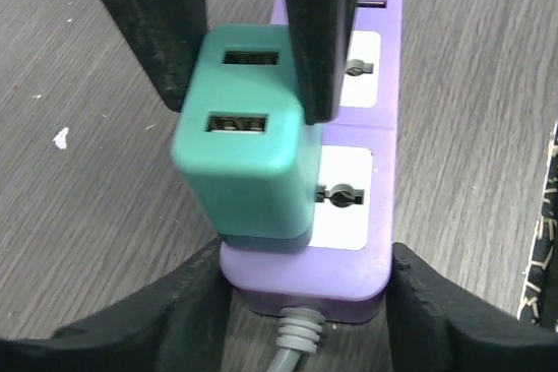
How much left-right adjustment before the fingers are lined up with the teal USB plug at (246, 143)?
1.1 cm left
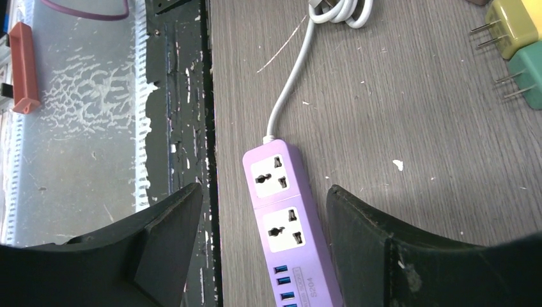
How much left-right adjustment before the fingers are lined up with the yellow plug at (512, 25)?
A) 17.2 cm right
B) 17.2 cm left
A
